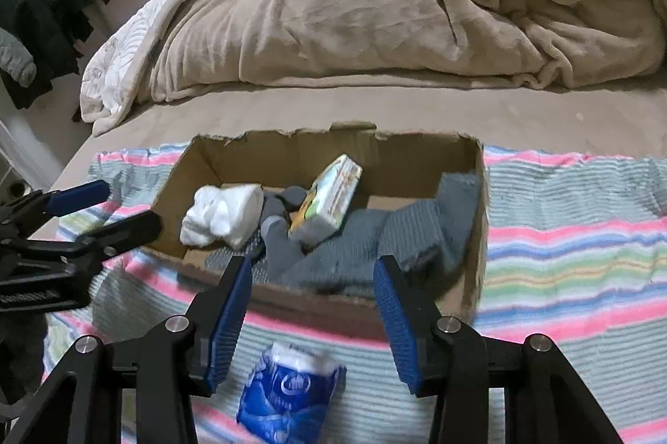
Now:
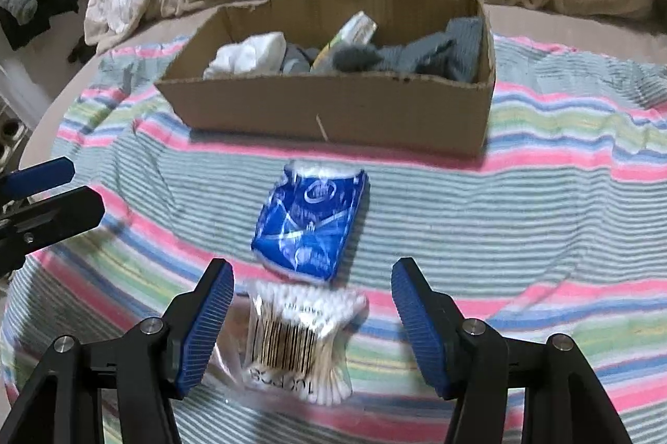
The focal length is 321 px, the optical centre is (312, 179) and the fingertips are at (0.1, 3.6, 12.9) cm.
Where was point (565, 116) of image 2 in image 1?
[565, 267]
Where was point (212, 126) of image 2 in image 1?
[197, 277]
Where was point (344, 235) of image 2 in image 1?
[318, 424]
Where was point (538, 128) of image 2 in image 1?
[533, 292]
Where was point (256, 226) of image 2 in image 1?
[240, 402]
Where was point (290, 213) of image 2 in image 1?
[268, 399]
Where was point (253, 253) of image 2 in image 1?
[239, 425]
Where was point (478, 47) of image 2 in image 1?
[472, 220]
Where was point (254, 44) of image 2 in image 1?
[228, 201]
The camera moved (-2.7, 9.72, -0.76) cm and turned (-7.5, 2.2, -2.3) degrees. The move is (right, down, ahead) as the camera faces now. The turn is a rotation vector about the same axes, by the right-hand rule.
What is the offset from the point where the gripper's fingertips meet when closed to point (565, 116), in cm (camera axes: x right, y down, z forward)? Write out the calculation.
Match in image 1: (565, 267)
Lens distortion: too large to triangulate
Depth by eye ≈ 19.3 cm
Right of the camera ≈ 20.1 cm
Down from the camera ≈ -5.0 cm
From the fingertips = (right, down, depth) − fingertips = (20.1, -5.0, 19.3) − (0.1, 3.6, 12.9) = (20.0, -8.6, 6.4) cm
Would the fingertips close on that exact spot? no
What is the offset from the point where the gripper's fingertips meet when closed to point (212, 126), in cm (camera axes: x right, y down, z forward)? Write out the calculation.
Match in image 1: (197, 277)
Lens distortion: too large to triangulate
Depth by eye ≈ 27.6 cm
Right of the camera ≈ -9.0 cm
Down from the camera ≈ -4.8 cm
From the fingertips = (right, down, depth) − fingertips = (-9.0, -4.8, 27.6) − (0.1, 3.6, 12.9) = (-9.1, -8.4, 14.7) cm
Would the fingertips close on that exact spot? no
